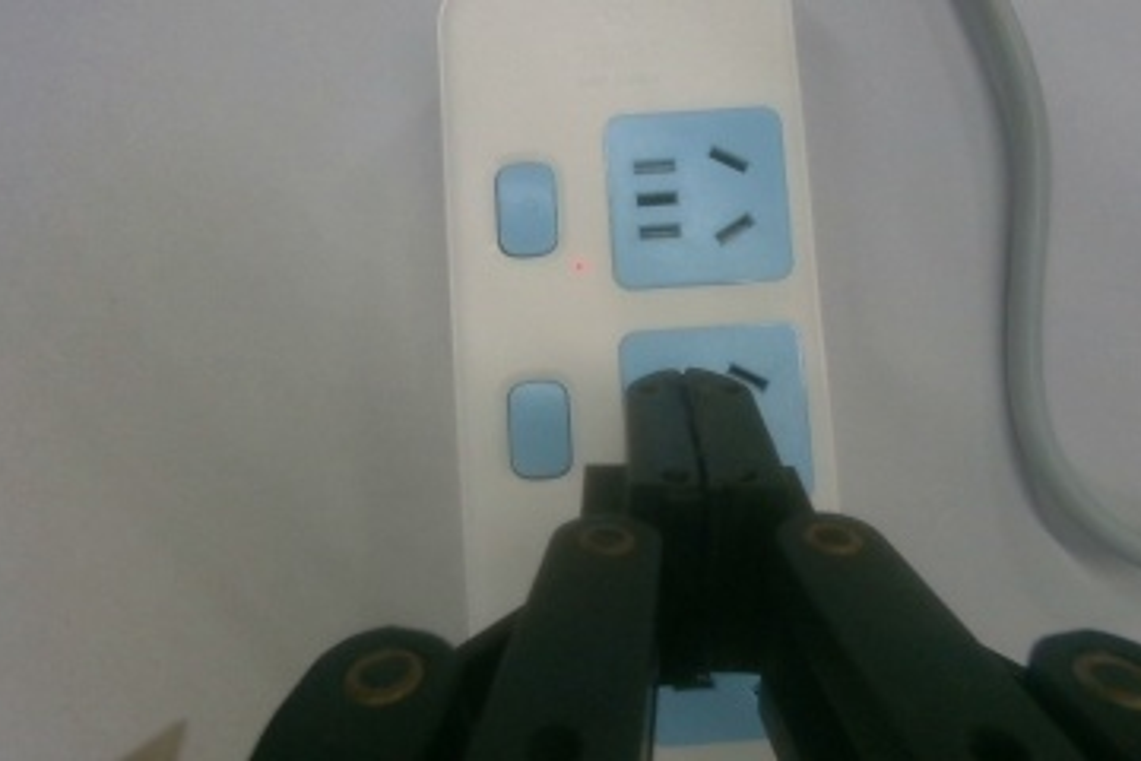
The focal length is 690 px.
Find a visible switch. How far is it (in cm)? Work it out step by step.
Pixel: (540, 397)
Edges: (540, 382), (540, 477)
Size in the image = 477 − 382 = 95 px
Physical size ≈ 1.8 cm
Depth = focal length × physical size / size in the image = 690 × 1.8 / 95 = 13.1 cm
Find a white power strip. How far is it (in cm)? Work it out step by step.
Pixel: (632, 261)
Edges: (454, 314), (815, 294)
Size in the image = √((815 − 454)² + (314 − 294)²) = 362 px
Physical size ≈ 6.9 cm
Depth = focal length × physical size / size in the image = 690 × 6.9 / 362 = 13.2 cm
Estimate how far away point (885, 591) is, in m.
0.063
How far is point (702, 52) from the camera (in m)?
0.134
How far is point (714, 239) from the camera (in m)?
0.131
